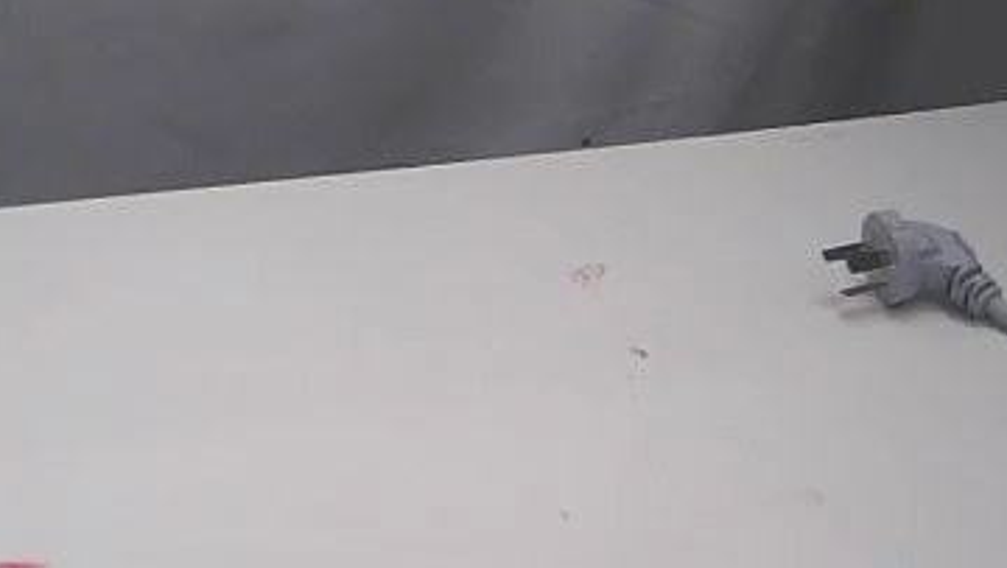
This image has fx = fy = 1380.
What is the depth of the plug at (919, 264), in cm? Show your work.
True size ≈ 6.1 cm
Edges: (833, 246), (995, 280)
Size in the image = √((995 − 833)² + (280 − 246)²) = 166 px
Distance = focal length × true size / size in the image = 1380 × 6.1 / 166 = 50.7 cm
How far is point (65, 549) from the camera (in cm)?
43.6
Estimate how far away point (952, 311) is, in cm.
52.0
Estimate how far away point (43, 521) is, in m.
0.450
